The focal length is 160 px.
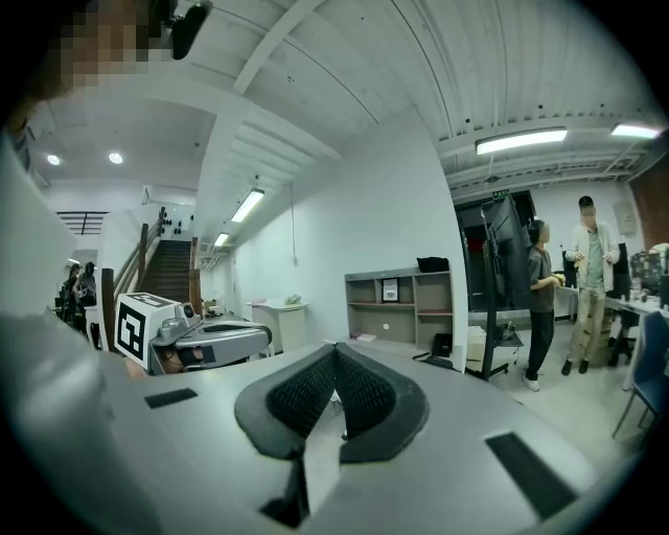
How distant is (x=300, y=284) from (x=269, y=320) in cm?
62.4

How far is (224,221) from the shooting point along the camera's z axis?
121.90 inches

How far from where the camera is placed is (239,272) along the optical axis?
12.868 ft

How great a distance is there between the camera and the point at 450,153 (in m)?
1.437

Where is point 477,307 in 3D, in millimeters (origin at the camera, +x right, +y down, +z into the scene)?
(3108, 876, 2756)

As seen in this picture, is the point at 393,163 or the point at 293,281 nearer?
the point at 393,163

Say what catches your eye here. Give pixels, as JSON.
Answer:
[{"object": "wall shelf", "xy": [402, 307]}]

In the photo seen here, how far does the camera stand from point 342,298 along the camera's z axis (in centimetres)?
161.6

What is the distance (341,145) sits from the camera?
161.9 centimetres

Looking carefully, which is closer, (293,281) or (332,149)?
(332,149)

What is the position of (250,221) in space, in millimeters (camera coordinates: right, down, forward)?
(-2038, -1120, 3409)

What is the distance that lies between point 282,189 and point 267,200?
47.6 cm

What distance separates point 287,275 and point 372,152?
75.54 inches

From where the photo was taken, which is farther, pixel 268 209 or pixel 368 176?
pixel 268 209

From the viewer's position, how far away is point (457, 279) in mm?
945

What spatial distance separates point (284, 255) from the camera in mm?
2357

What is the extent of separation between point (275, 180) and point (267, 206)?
2.497 feet

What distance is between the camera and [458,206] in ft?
9.467
